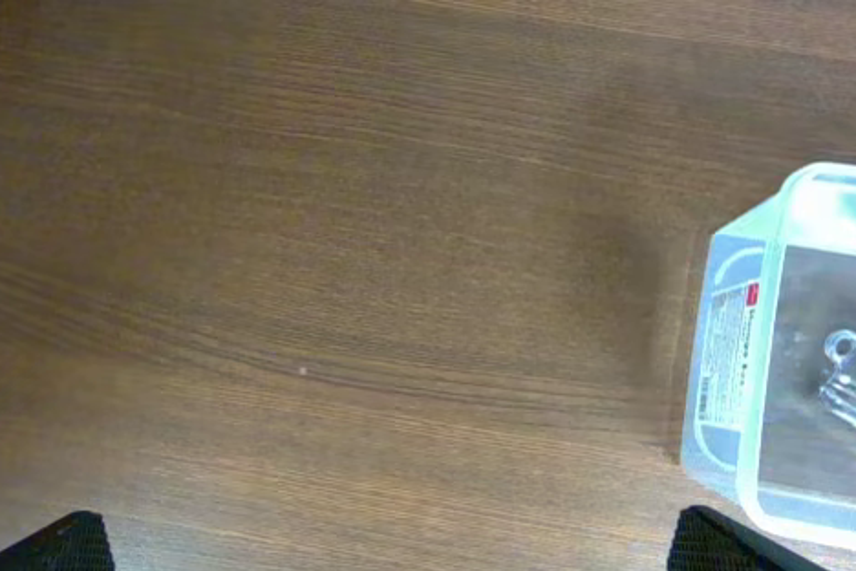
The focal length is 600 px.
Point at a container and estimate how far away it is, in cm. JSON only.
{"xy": [838, 310], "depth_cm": 38.4}
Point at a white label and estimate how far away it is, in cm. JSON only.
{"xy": [732, 302], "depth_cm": 33.2}
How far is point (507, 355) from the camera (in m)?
0.39
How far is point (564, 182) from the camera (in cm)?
40.1
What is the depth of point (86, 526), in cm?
8.9
